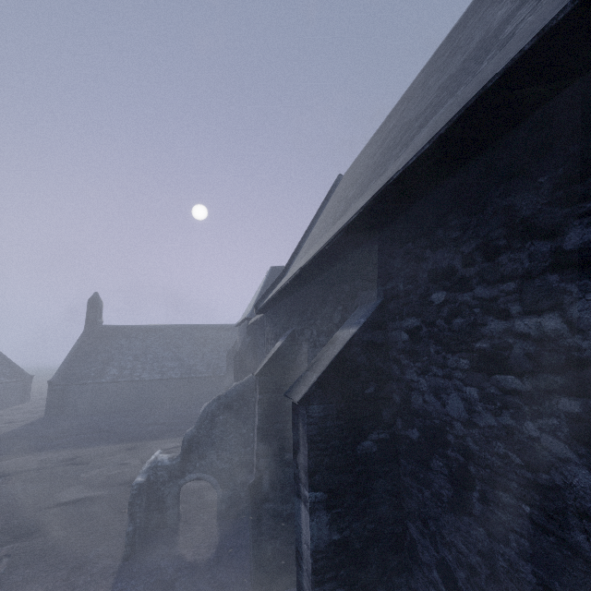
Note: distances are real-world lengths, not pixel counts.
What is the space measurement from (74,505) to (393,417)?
13.4 metres

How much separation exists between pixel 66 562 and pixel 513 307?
38.9ft

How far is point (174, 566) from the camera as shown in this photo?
759cm

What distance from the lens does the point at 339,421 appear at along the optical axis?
3.34m

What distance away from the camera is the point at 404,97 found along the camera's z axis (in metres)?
8.91

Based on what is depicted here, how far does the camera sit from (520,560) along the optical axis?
6.75 ft

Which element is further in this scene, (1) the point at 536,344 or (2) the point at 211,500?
(2) the point at 211,500

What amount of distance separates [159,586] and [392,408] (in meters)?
7.80

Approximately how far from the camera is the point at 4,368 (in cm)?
3578

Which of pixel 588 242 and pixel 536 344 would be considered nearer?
pixel 588 242

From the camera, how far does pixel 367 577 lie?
3.15m

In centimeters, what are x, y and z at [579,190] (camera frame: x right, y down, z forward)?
(169, -62, 176)

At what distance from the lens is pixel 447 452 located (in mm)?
2707

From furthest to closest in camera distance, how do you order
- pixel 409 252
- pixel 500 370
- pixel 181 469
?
1. pixel 181 469
2. pixel 409 252
3. pixel 500 370

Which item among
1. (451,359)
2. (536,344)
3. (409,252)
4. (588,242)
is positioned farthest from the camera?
(409,252)

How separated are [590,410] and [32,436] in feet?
96.4

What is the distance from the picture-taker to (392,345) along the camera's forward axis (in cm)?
355

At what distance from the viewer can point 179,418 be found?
2489 centimetres

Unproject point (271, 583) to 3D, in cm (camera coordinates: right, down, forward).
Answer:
(-53, 649, 667)

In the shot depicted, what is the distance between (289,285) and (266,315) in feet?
17.1

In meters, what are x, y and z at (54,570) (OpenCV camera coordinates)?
(-6.21, 7.07, 7.60)

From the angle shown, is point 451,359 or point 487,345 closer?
point 487,345

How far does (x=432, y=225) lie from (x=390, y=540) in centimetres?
344
